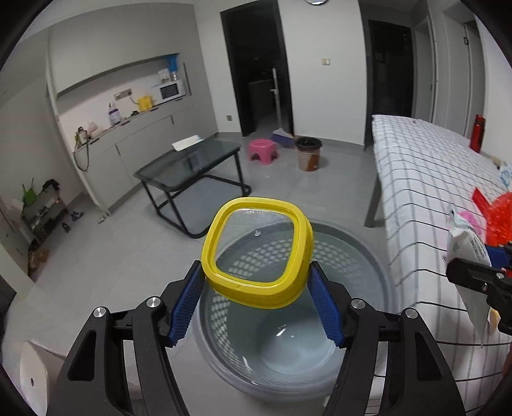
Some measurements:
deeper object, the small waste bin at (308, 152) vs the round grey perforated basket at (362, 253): The small waste bin
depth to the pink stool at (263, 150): 1.95 metres
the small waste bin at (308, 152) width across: 0.21 metres
